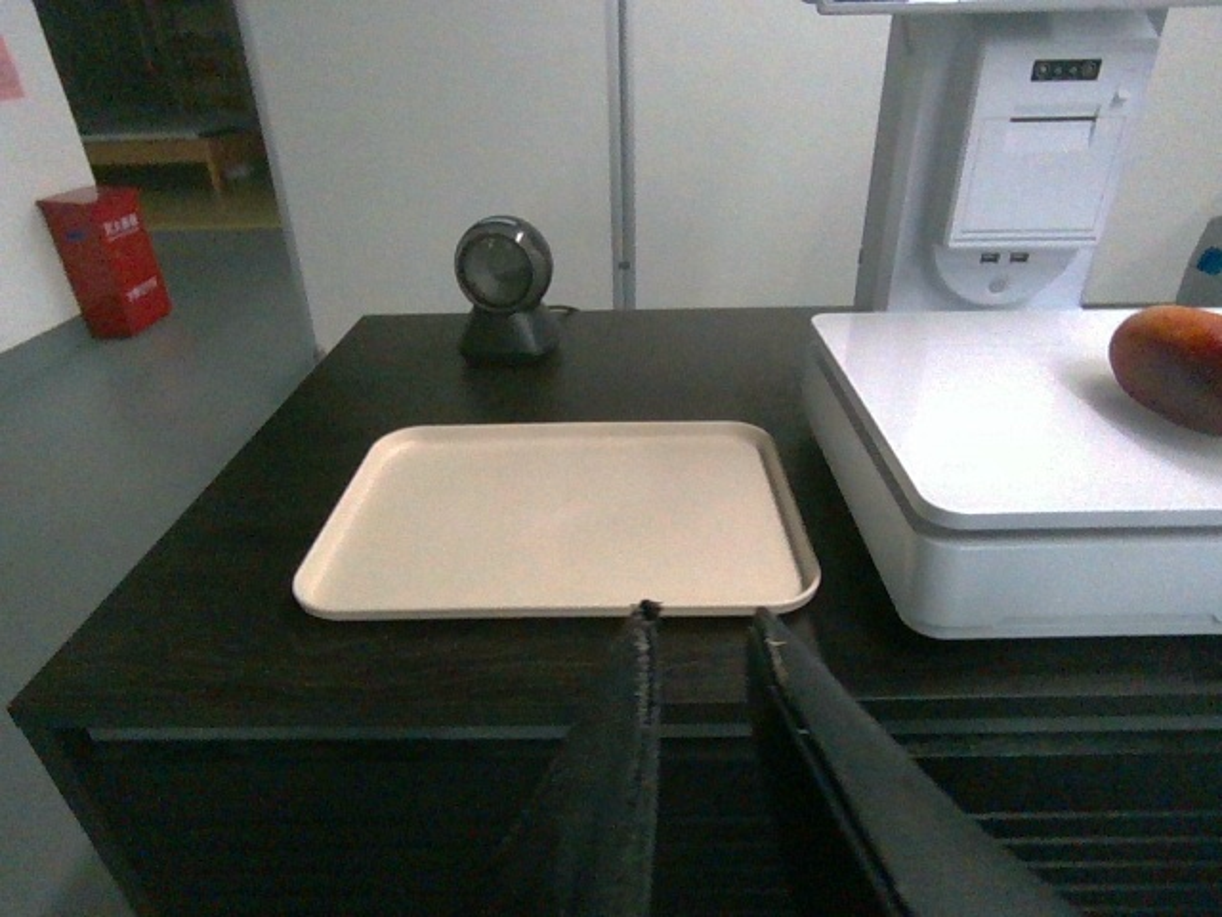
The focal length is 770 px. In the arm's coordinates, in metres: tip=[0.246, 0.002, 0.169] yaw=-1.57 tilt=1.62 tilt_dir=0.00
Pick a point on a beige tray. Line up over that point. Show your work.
Beige tray: pixel (524, 520)
Where the gripper would land: below the picture
Gap right in the picture: about -0.077 m
Gap up in the picture: about 0.356 m
Picture right, in the arm's axes = (cos(yaw), sin(yaw)) = (cos(-1.57), sin(-1.57)) = (0.001, -1.000)
Picture up, in the arm's axes = (-sin(yaw), cos(yaw)) = (1.000, 0.001)
Move = gap right * picture right + gap up * picture up = -0.077 * (0.001, -1.000) + 0.356 * (1.000, 0.001) = (0.356, 0.077) m
Goal = tip + move = (0.246, 0.002) + (0.356, 0.077) = (0.602, 0.079) m
Distance to move = sqrt(0.356^2 + 0.077^2) = 0.364 m
Lined up before the move (within 0.02 m)? 0.364 >= 0.02, so no
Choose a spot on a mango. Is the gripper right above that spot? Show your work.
Mango: pixel (1165, 352)
Where the gripper would land: below the picture
Gap right in the picture: about 0.280 m
Gap up in the picture: about 0.309 m
Picture right, in the arm's axes = (cos(yaw), sin(yaw)) = (cos(-1.57), sin(-1.57)) = (0.001, -1.000)
Picture up, in the arm's axes = (-sin(yaw), cos(yaw)) = (1.000, 0.001)
Move = gap right * picture right + gap up * picture up = 0.280 * (0.001, -1.000) + 0.309 * (1.000, 0.001) = (0.309, -0.280) m
Goal = tip + move = (0.246, 0.002) + (0.309, -0.280) = (0.555, -0.278) m
Distance to move = sqrt(0.309^2 + (-0.280)^2) = 0.417 m
Lined up (within 0.02 m)? 0.417 >= 0.02, so no
